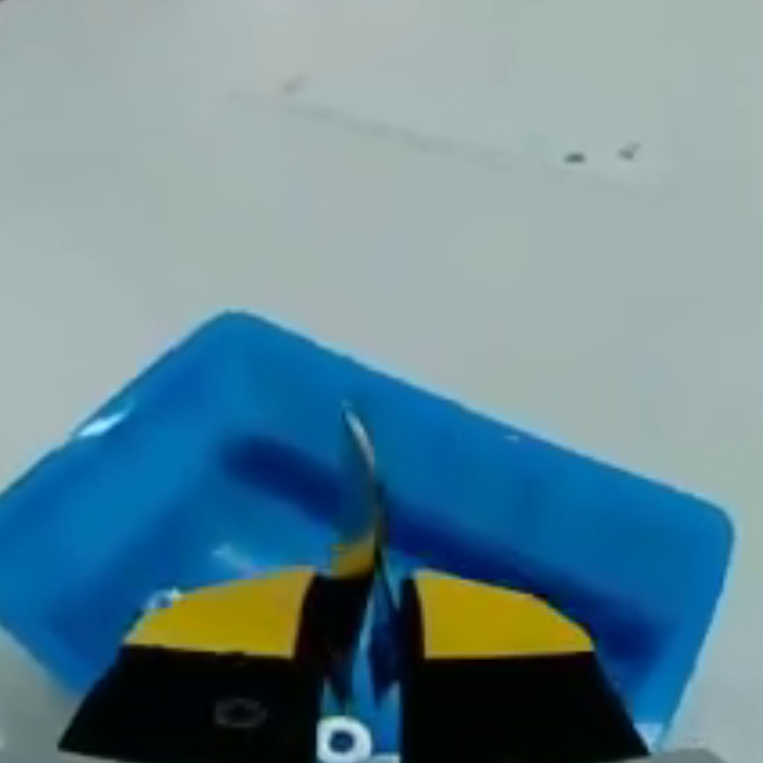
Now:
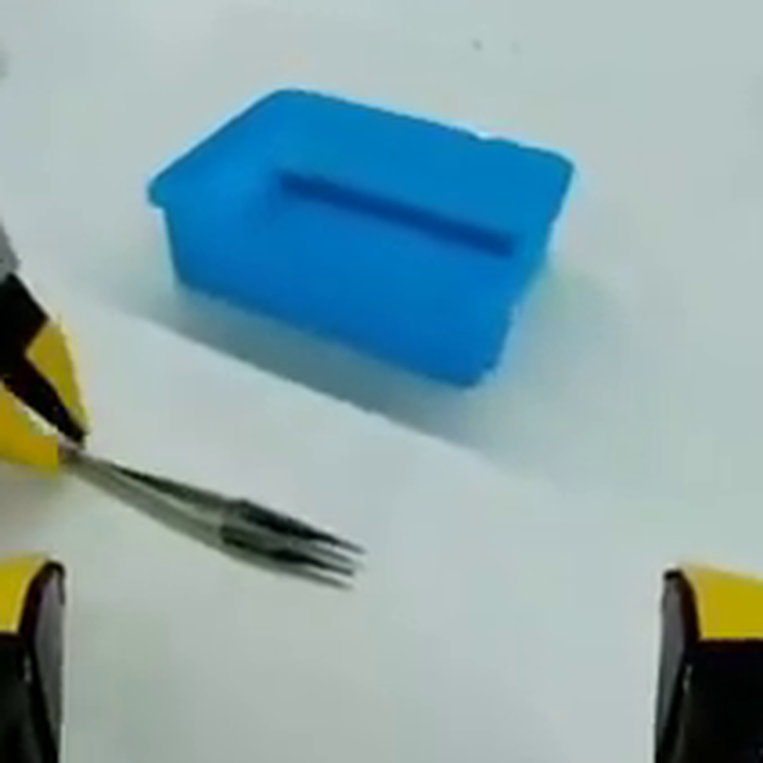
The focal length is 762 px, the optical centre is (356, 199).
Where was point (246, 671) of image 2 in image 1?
out of view
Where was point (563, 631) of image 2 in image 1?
out of view
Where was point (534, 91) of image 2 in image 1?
[657, 246]
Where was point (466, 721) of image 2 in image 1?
out of view
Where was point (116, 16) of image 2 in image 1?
[94, 103]
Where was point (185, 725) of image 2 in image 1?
out of view
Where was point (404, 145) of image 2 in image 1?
[432, 438]
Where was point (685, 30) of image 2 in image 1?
out of view
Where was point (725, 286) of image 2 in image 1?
out of view
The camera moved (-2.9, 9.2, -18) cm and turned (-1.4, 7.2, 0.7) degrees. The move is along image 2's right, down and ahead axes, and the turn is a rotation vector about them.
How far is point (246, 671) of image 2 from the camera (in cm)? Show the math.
Match in image 1: out of view, so can't triangulate
Depth ≈ 20.3 cm
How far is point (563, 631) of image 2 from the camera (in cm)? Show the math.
Match in image 1: out of view, so can't triangulate
Depth ≈ 21.5 cm
